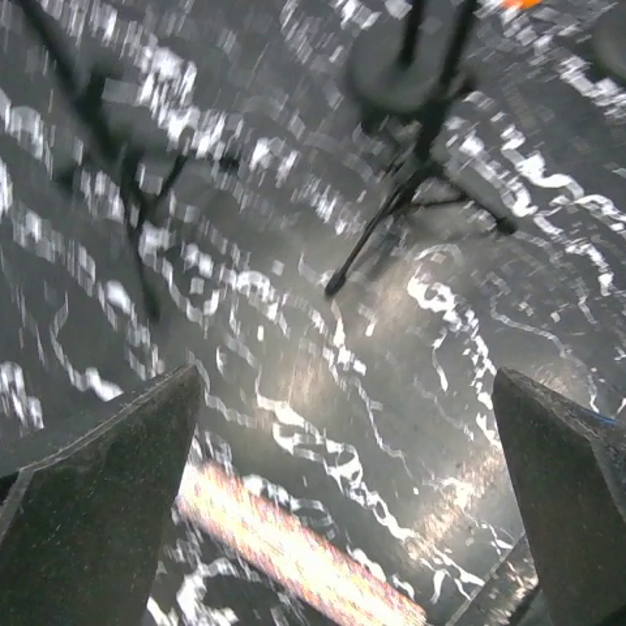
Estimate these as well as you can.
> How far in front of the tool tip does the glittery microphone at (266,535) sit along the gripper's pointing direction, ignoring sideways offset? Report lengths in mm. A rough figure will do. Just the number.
35
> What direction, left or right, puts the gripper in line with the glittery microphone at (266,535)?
left
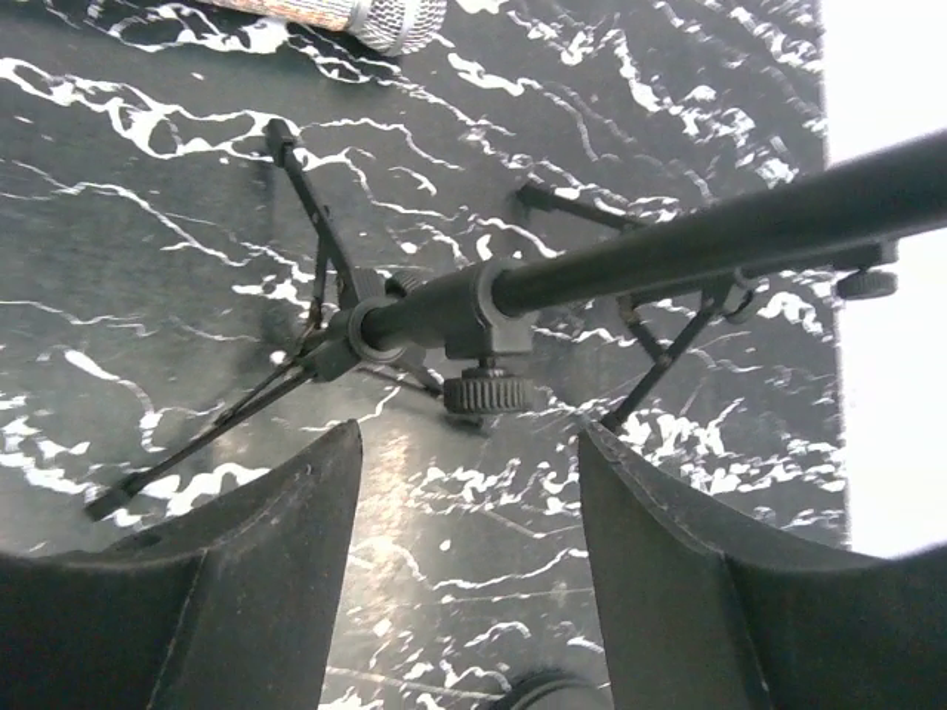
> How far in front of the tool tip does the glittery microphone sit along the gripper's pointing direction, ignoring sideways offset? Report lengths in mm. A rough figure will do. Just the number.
221
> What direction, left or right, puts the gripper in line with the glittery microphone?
left
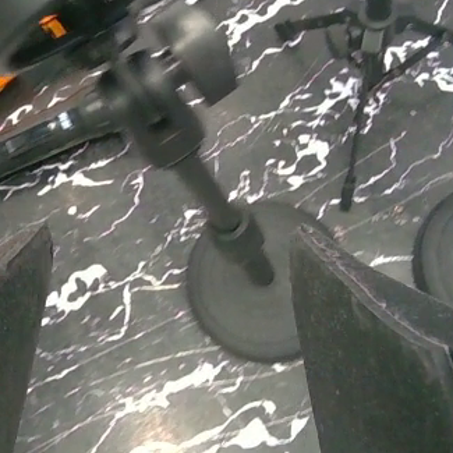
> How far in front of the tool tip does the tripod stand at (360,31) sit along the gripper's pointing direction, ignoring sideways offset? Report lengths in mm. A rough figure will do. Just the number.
196
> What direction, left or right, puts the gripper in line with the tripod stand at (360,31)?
right
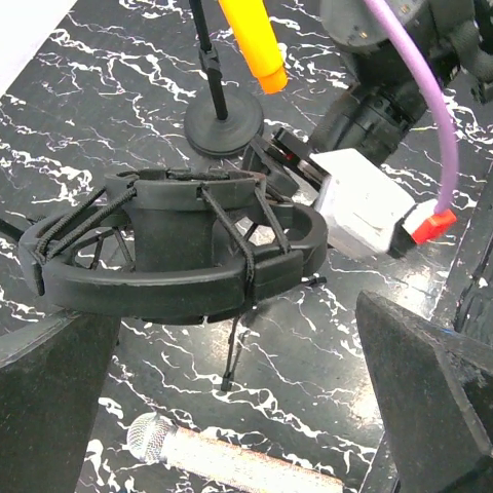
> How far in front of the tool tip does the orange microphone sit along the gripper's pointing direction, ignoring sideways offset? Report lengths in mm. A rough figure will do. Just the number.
278
